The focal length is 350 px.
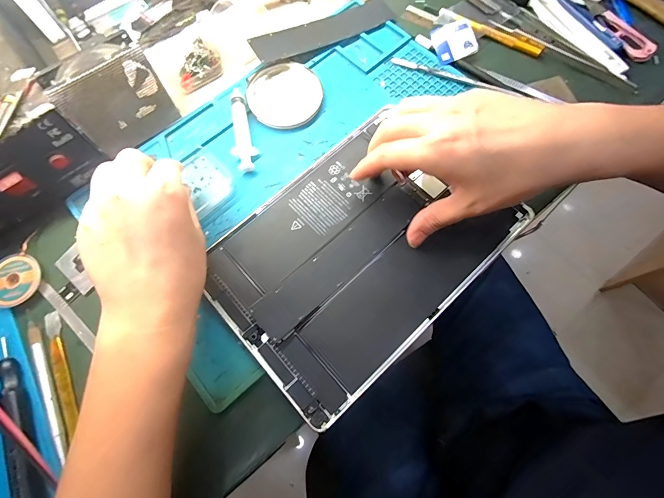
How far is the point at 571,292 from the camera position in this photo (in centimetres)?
99.8

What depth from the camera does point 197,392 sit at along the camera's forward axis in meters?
0.264

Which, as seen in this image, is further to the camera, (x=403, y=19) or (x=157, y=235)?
(x=403, y=19)

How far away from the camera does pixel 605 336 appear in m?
0.950

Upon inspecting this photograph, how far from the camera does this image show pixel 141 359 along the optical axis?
0.641 feet

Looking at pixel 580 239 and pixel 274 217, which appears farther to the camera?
pixel 580 239

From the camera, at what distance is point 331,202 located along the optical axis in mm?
311

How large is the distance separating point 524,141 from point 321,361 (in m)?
0.204

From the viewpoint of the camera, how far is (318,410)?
250 millimetres

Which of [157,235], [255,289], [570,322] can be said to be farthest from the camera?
[570,322]

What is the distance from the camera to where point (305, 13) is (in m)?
0.409

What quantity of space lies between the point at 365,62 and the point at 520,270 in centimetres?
89.8

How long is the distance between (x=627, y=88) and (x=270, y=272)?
1.242 feet

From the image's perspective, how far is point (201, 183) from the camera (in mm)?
327

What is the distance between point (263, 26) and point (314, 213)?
0.259 meters

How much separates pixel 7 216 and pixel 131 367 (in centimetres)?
21.6

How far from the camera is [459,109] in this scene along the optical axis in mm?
234

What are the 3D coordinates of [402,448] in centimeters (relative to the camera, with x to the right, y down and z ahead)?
(9.0, 25.3, 44.0)

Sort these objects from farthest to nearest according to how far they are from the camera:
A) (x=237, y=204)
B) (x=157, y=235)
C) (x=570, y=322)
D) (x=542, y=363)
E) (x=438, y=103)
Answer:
(x=570, y=322), (x=542, y=363), (x=237, y=204), (x=438, y=103), (x=157, y=235)

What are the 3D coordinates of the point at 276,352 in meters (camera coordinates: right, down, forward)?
(-0.044, 0.081, 0.270)

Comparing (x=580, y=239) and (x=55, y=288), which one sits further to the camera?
(x=580, y=239)

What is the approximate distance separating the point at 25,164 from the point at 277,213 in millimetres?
201

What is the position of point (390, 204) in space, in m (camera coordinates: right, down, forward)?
(0.051, -0.039, 0.306)
